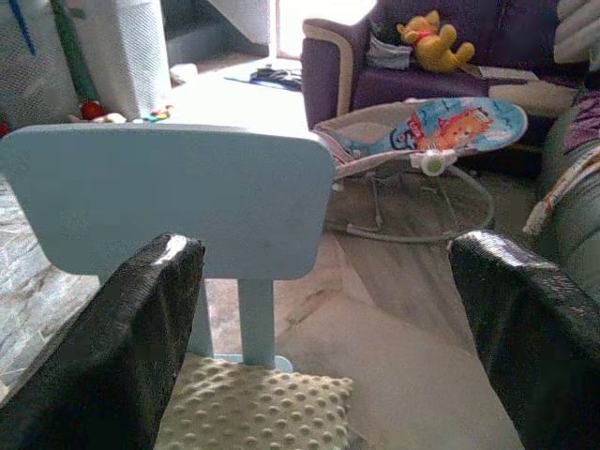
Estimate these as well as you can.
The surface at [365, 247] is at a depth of 114.7 cm.
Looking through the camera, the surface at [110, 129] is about 38.8 cm away.
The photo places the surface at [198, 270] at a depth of 9.6 cm.
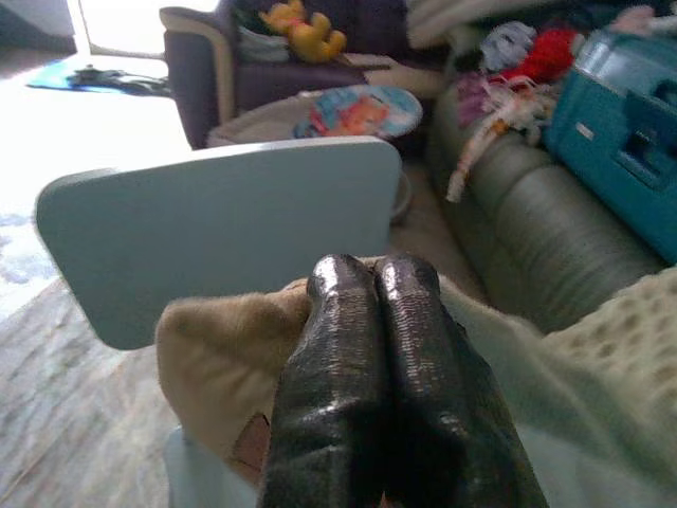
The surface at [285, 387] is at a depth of 6.2 cm.
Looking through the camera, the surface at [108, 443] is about 78.1 cm away.
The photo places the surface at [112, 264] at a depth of 38.2 cm.
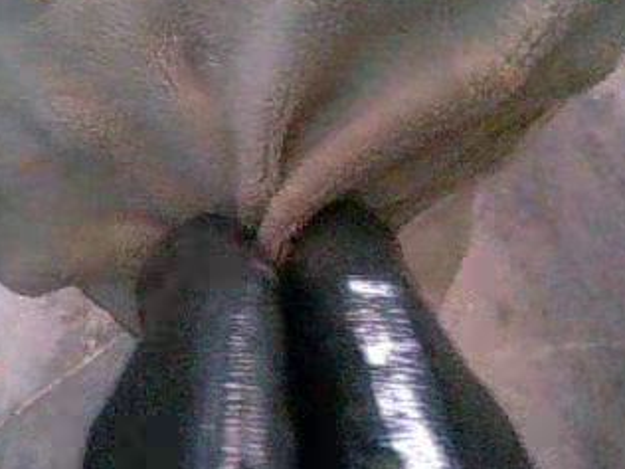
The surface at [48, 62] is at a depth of 8.9 cm.
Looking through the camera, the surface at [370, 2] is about 8.5 cm away.
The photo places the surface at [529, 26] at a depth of 9.0 cm.
